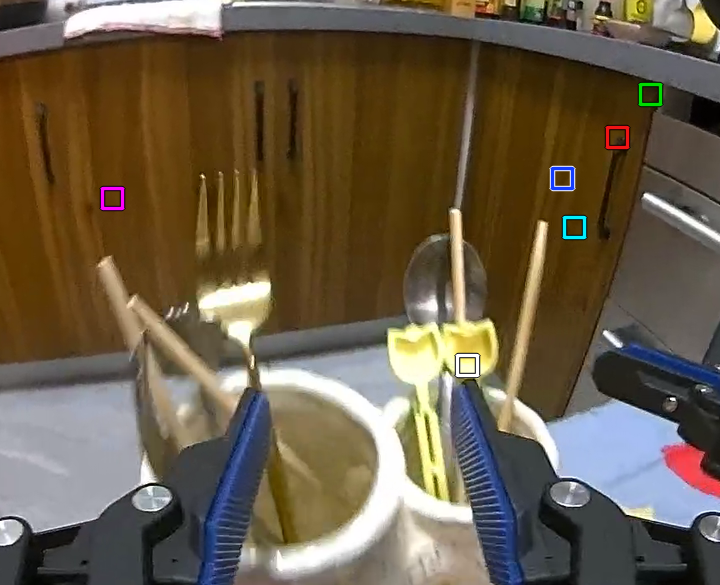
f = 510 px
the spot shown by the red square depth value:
25.2 in
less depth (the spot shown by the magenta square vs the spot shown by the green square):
the spot shown by the green square
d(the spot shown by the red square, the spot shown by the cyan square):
6.7 in
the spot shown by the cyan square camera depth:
30.0 in
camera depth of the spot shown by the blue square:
30.4 in
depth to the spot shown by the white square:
9.0 in
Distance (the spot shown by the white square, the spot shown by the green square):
21.9 in
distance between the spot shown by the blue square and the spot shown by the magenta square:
31.2 in
